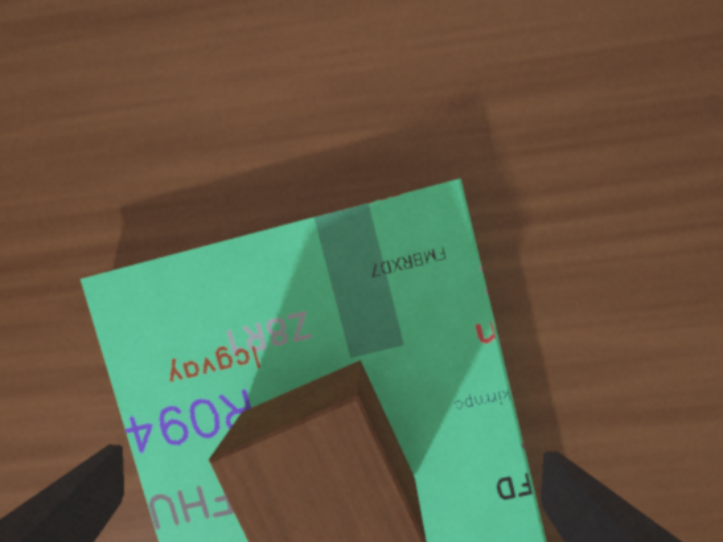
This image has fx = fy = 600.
The cube at column 320, row 483 appears at a camera distance of 15.0 cm.
Point column 98, row 72 appears at a camera distance of 20.3 cm.
The book at column 426, row 381 appears at a camera distance of 19.1 cm.
Point column 23, row 126 appears at a camera distance of 20.5 cm.
Point column 177, row 410 appears at a camera distance of 19.3 cm.
Point column 76, row 124 appears at a camera distance of 20.5 cm.
Point column 505, row 384 lies at roughly 19.1 cm from the camera.
